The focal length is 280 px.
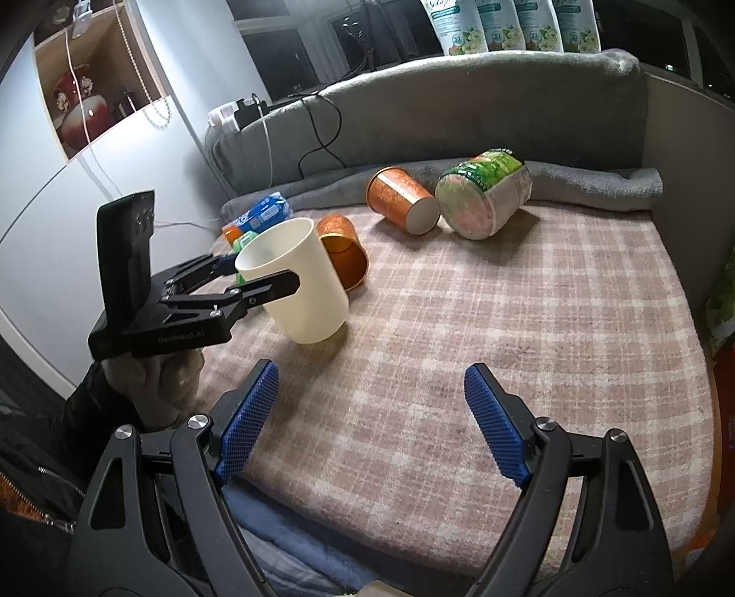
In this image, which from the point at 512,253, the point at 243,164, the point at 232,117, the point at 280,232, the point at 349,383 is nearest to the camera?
the point at 349,383

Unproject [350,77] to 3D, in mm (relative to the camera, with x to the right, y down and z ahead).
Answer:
(-35, -389, 411)

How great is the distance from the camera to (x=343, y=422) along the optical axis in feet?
0.66

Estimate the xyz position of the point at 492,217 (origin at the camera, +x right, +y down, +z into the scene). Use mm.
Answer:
(120, -71, 251)

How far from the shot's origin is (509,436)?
0.07m

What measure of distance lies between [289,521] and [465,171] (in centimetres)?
35.2

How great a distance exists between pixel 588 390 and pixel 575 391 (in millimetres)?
11

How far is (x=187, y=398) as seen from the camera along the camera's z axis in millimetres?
197

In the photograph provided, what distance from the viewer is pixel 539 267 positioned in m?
0.24

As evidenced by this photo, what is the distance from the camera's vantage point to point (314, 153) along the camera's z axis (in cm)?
45.4

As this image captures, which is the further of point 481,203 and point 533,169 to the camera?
point 533,169

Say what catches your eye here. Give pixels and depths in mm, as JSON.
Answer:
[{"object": "checked cloth", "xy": [528, 322], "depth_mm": 209}, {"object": "cup", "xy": [303, 287], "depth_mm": 215}]

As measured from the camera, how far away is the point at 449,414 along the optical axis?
0.591ft

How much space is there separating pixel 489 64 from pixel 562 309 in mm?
301

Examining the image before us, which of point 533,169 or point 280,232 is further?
point 533,169

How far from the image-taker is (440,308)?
252mm

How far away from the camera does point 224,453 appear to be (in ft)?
0.20
